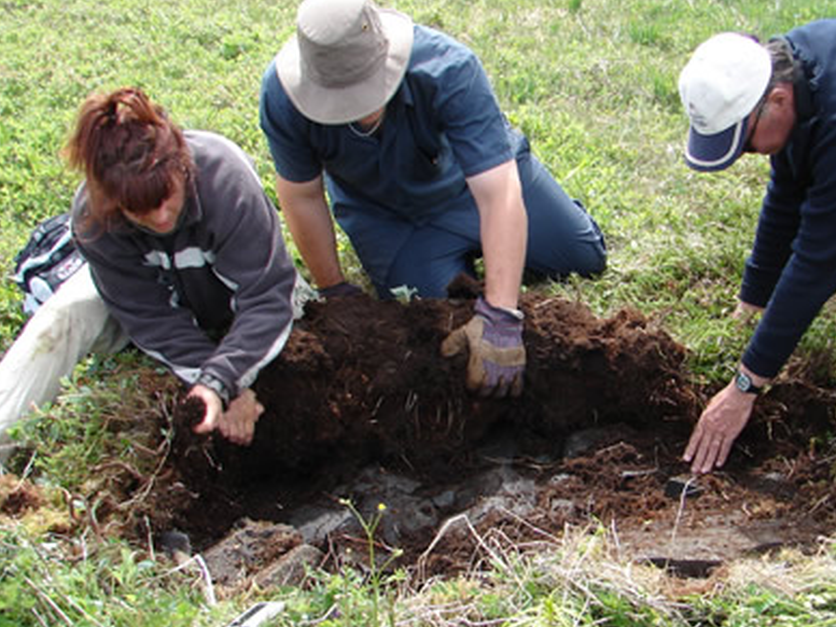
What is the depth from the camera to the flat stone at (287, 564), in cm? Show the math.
Opposite edges: (260, 589), (318, 549)
Real size across the line of sight: about 20.7 cm
Size in the image = sqrt((318 - 260)^2 + (589 - 549)^2) = 70 px
Focal length: about 910 px
Distance = focal length * real size / size in the image = 910 * 20.7 / 70 = 269.1 cm
